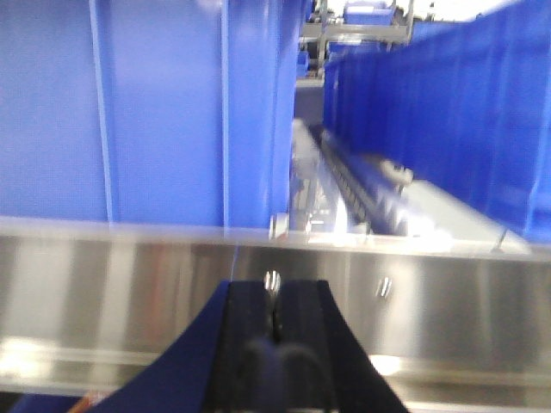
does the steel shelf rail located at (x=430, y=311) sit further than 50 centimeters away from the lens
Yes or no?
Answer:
no
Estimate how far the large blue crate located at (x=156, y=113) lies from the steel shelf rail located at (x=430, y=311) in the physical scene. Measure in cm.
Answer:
Looks like 19.0 centimeters.
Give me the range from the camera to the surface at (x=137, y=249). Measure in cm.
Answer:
The depth is 24.5 centimeters.
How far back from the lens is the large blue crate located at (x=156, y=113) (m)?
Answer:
Estimated at 0.243 meters.
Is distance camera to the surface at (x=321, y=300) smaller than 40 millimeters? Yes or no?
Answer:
no
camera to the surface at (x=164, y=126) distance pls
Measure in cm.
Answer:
Depth: 24.4 centimeters.
